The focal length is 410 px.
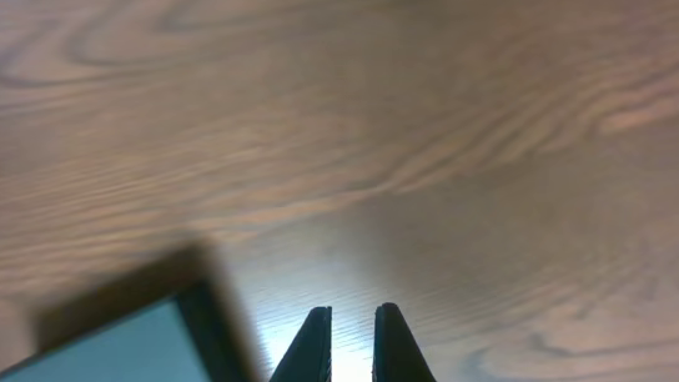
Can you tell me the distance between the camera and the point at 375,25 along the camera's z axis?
43.4 cm

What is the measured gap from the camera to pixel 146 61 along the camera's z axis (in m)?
0.435

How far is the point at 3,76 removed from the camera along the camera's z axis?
1.429 feet

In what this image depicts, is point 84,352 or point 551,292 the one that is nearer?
point 84,352

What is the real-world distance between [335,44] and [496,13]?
0.175 metres

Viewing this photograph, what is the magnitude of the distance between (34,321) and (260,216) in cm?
27.1

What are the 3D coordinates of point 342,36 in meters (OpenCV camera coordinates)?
(0.003, -0.165, 0.434)

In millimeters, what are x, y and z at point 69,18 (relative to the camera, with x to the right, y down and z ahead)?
(-298, -190, 437)

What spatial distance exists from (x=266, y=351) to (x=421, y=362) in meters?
0.397

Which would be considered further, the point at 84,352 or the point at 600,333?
the point at 600,333

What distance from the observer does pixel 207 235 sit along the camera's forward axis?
42.9 centimetres

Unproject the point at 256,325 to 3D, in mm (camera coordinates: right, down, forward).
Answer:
(-88, 142, 427)

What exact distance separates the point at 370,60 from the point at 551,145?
0.693 feet

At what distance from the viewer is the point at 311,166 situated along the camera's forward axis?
1.411 ft

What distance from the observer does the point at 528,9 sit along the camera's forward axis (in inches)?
17.02

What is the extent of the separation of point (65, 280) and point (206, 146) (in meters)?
0.210

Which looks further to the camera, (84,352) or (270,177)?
(270,177)

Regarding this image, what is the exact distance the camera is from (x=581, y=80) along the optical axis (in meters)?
0.430

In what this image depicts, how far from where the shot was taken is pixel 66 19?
437 millimetres

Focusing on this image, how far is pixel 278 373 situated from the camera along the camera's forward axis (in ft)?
0.203

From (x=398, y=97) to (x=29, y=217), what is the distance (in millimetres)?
420
